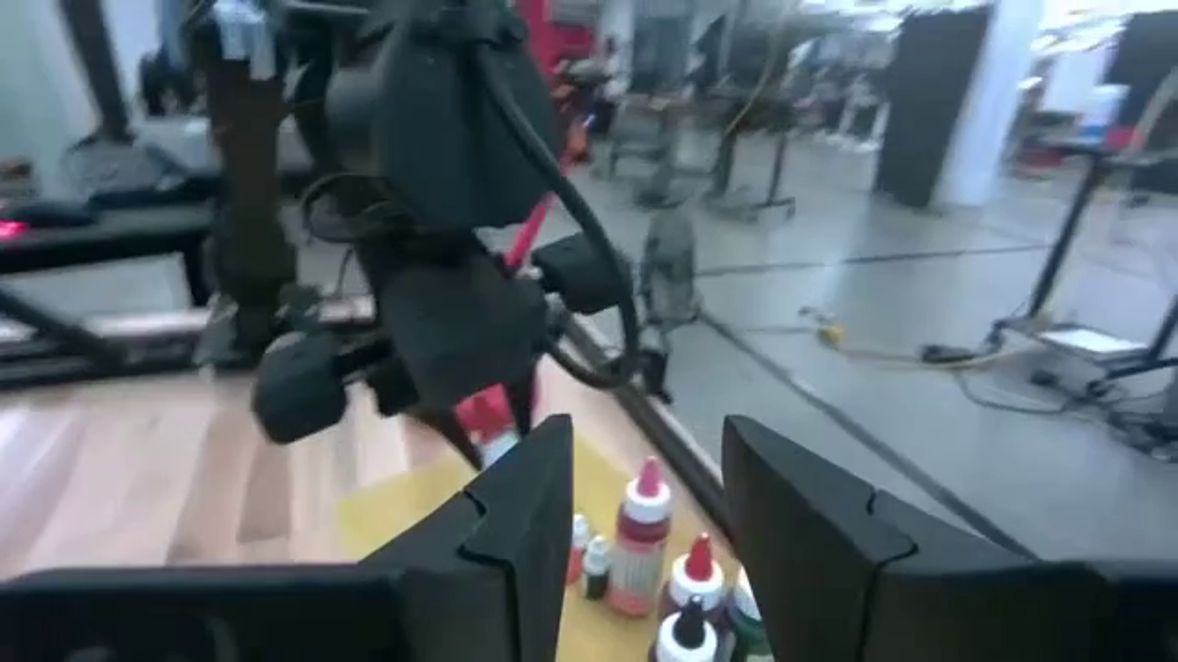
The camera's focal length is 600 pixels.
The real width of the larger red bottle at 645,513 is roughly 3 cm.
As far as I can tell, the larger red bottle at 645,513 is 37 cm from the camera.
